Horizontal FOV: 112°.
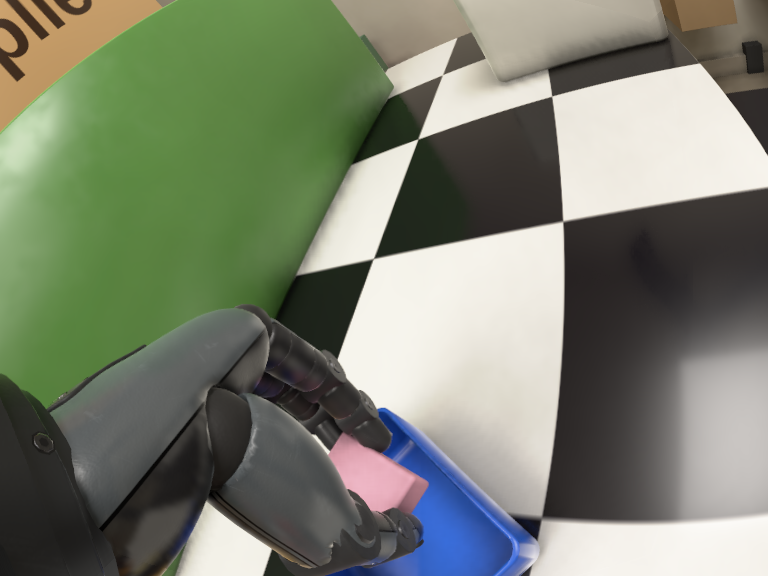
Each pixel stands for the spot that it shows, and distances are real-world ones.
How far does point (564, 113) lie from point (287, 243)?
381 millimetres

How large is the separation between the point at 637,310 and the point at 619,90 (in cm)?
30.3

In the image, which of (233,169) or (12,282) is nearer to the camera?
(12,282)

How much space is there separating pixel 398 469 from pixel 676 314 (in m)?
0.201

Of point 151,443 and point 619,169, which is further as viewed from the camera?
point 619,169

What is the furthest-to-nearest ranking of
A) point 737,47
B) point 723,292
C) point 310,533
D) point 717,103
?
point 737,47, point 717,103, point 723,292, point 310,533

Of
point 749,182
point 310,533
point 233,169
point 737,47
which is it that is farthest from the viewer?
point 737,47

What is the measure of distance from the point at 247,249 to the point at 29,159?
0.270 m

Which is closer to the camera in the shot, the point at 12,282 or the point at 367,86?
the point at 12,282

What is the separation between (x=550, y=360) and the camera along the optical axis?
24.6 centimetres

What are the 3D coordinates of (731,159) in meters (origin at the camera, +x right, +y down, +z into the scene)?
(0.298, -0.110, 0.232)

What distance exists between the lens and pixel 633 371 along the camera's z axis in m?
0.206

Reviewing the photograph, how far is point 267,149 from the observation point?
1.588 ft

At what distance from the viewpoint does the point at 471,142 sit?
467mm

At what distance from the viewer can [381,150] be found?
601 mm

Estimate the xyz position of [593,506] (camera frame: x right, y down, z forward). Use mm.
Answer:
(117, 122, 174)

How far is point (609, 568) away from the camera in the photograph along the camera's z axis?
0.481ft

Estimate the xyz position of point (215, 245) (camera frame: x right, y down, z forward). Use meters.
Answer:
(-0.188, -0.047, 0.411)

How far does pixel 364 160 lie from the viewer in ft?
2.013

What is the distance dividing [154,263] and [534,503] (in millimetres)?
385

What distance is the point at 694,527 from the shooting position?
0.132 metres

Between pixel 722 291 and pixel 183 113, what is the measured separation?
0.534m

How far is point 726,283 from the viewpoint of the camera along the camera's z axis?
0.193 m
